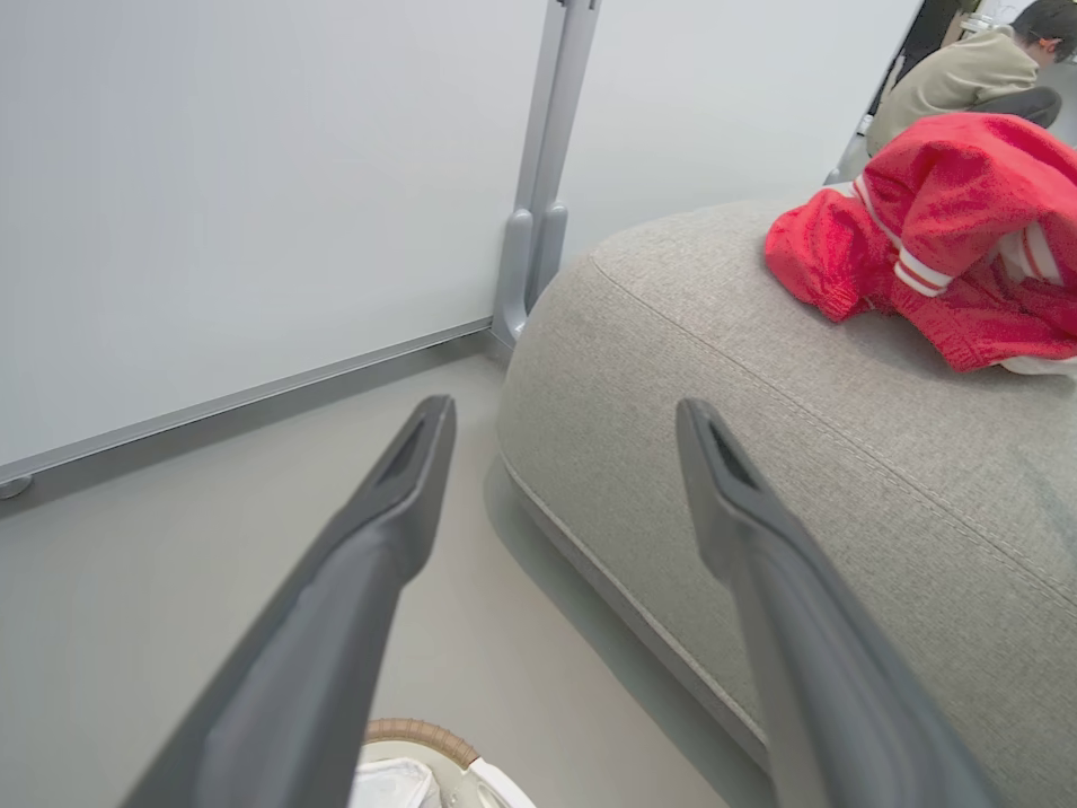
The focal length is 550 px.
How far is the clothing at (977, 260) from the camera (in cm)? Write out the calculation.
True span ≈ 13.2 cm
Endpoints: (940, 353), (1033, 123)
Span in the image = sqrt((1033 - 940)^2 + (353 - 123)^2) = 248 px
Depth = focal length * true span / span in the image = 550 * 13.2 / 248 = 29.3 cm
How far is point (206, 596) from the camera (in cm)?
47.6
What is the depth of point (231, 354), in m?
0.54
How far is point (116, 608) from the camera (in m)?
0.45
